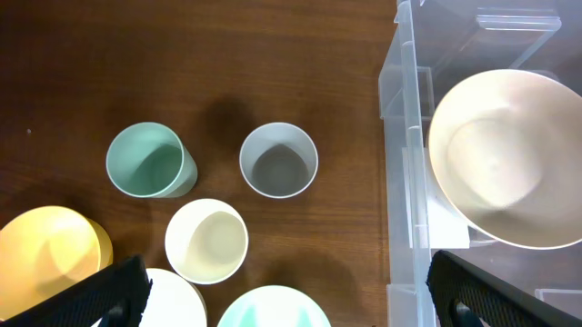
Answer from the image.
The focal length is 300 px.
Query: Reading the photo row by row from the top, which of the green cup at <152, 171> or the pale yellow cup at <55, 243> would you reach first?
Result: the green cup
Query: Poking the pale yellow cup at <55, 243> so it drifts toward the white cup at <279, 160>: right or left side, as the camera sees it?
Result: left
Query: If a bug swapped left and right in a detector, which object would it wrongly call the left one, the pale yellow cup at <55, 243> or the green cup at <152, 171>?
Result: the green cup
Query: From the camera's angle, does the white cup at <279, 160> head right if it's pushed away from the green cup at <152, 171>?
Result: yes
